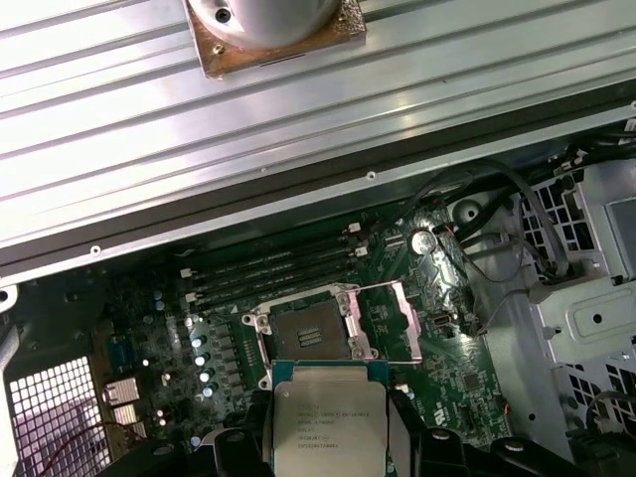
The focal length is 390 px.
(1) Camera distance of the cpu cover seen at x=407, y=318? (Unit: cm) A rough figure will do.
Solution: 33 cm.
(2) How much distance separates the camera from the green motherboard seen at x=457, y=389? (Unit: cm) A rough figure will do.
Solution: 33 cm.
(3) please estimate depth for the spot at x=468, y=324
(Unit: cm) A rough figure will do.
Solution: 33 cm.
